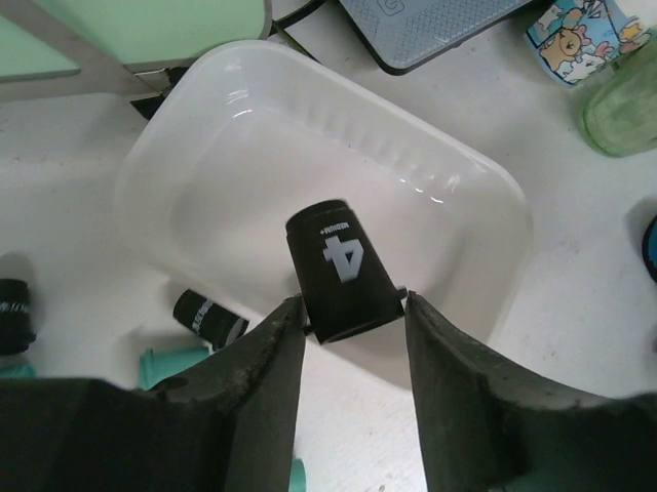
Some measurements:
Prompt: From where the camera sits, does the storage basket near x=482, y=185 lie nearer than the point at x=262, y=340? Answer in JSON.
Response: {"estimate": false}

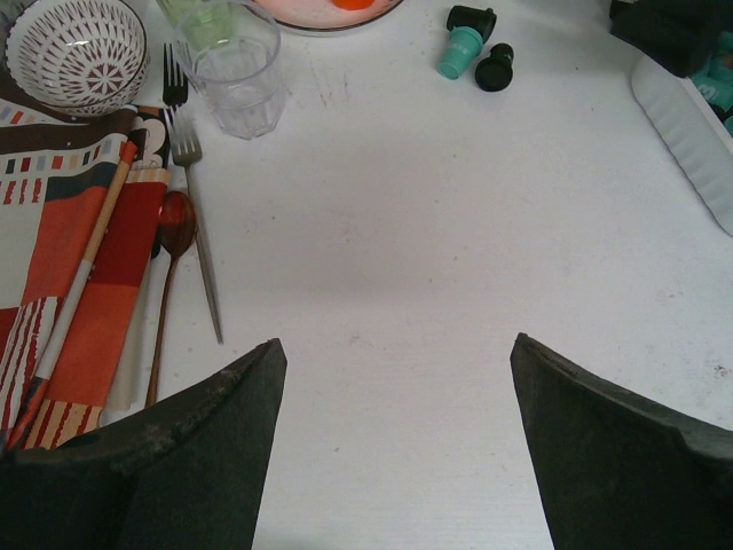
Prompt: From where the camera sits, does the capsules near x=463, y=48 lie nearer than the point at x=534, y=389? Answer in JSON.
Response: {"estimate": false}

